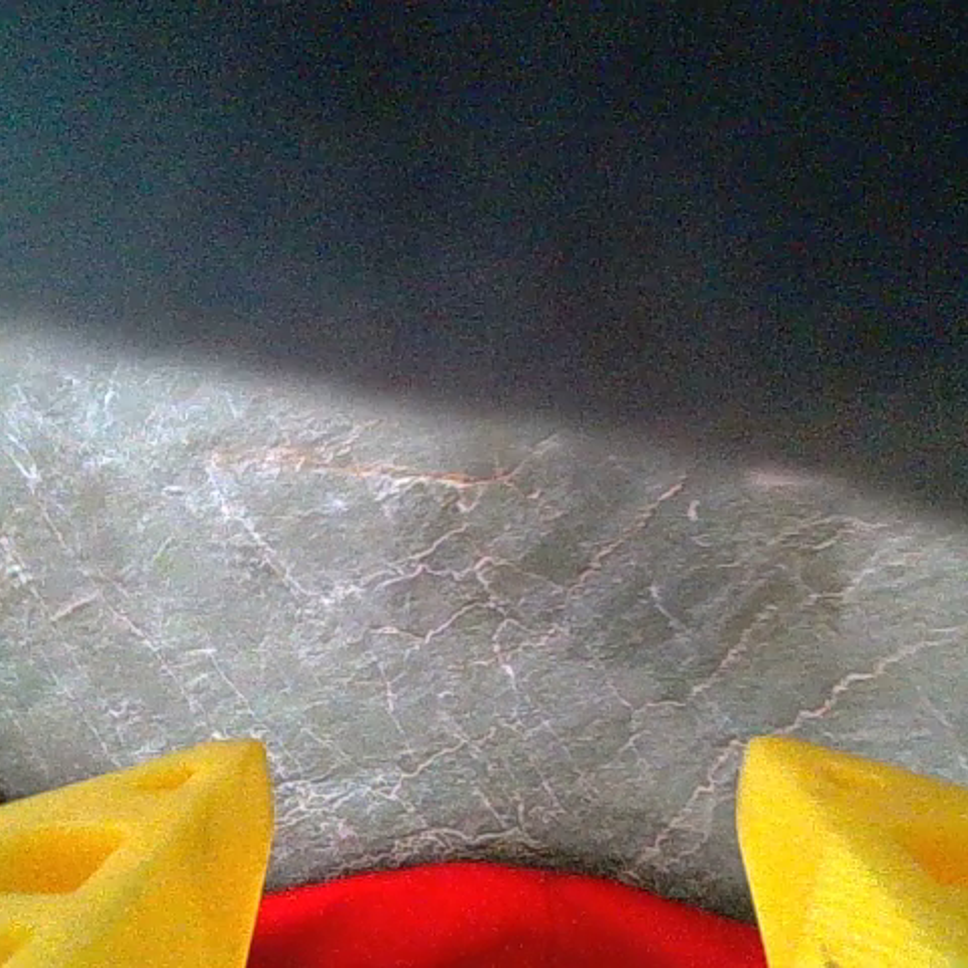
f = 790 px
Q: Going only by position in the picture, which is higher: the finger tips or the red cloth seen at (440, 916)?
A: the finger tips
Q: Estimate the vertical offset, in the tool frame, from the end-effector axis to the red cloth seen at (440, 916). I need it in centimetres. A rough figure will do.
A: down: 5
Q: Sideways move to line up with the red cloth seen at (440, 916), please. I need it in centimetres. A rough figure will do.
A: left: 1
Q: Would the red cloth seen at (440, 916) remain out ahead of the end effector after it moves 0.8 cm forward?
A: yep
